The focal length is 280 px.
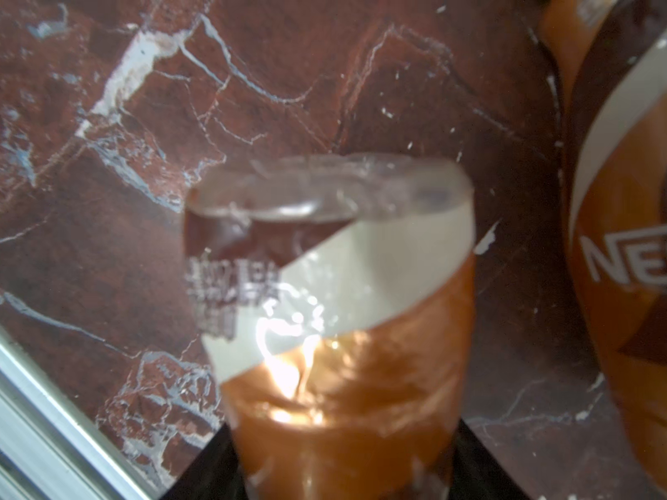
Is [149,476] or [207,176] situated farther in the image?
[149,476]

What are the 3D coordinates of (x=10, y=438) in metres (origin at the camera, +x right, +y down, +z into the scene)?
(-0.147, 0.080, 0.132)

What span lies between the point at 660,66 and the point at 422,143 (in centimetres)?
5.7

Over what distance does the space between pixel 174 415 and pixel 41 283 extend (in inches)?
2.94

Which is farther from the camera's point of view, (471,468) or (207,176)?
(207,176)

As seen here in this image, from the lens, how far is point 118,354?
12.2 cm

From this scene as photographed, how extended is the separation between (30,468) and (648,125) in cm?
25.3

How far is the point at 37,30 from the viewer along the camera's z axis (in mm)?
103

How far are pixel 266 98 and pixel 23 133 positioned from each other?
0.094 m

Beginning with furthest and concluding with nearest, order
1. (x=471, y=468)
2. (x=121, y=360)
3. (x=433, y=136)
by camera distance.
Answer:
1. (x=121, y=360)
2. (x=433, y=136)
3. (x=471, y=468)

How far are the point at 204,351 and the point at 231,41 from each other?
0.364 ft

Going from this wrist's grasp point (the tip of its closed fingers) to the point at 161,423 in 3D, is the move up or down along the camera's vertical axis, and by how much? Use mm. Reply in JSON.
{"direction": "down", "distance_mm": 21}

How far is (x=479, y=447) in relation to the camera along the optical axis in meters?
0.069

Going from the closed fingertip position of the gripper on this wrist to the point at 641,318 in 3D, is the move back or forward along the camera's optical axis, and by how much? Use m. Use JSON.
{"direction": "back", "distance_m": 0.027}

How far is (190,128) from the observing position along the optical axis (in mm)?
105

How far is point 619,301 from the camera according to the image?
0.230ft

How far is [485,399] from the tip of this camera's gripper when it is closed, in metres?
0.065

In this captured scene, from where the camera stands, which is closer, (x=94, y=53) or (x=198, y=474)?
(x=198, y=474)

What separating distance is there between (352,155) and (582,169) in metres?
0.068

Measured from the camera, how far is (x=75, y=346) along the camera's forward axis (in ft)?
0.402

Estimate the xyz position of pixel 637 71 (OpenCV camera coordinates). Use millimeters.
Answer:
(69, -38, 62)

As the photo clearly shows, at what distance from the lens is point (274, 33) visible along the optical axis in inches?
3.86

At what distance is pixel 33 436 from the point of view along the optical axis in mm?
131

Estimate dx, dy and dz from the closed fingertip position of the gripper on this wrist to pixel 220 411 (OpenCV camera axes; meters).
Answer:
(-0.051, 0.015, 0.029)

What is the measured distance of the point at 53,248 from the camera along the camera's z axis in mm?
116

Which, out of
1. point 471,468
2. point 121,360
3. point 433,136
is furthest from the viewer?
point 121,360

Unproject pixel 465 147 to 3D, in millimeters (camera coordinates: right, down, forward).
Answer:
(48, -34, 99)
